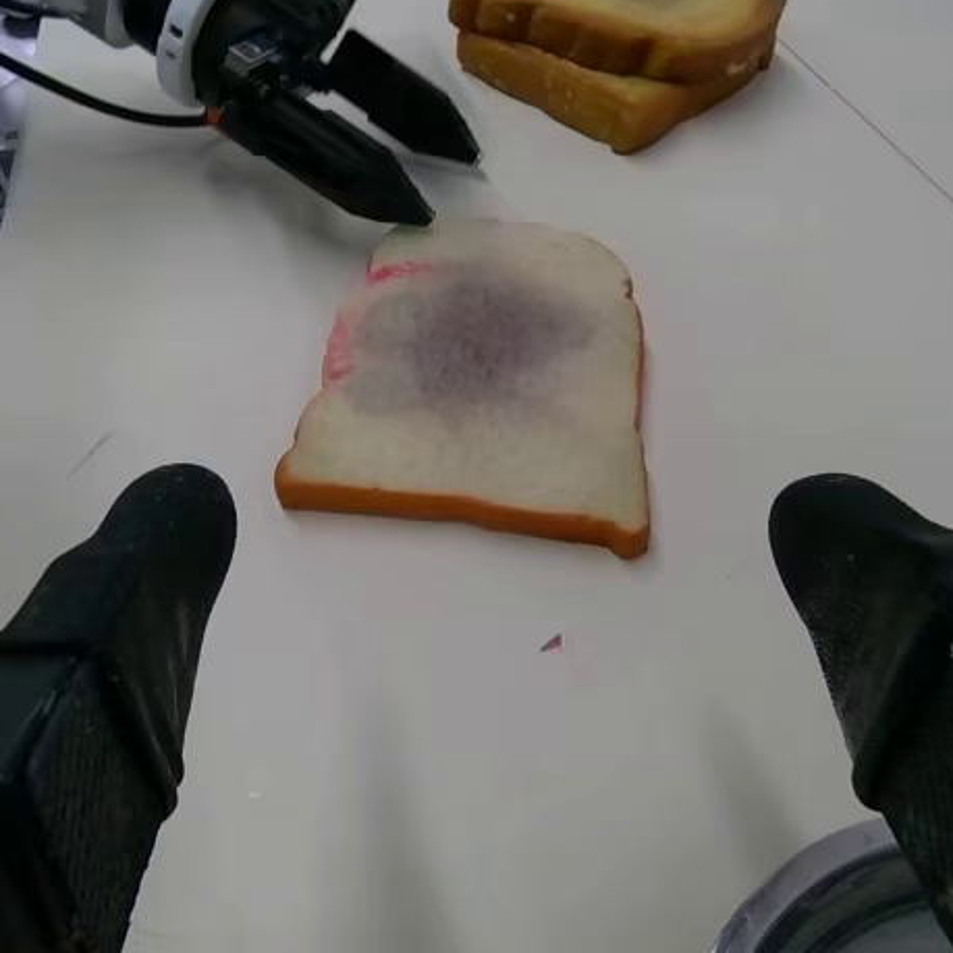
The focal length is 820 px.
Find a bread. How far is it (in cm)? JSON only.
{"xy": [474, 372], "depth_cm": 26.5}
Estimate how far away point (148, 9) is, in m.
0.292
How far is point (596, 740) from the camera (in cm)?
20.2
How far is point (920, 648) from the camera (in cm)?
7.2
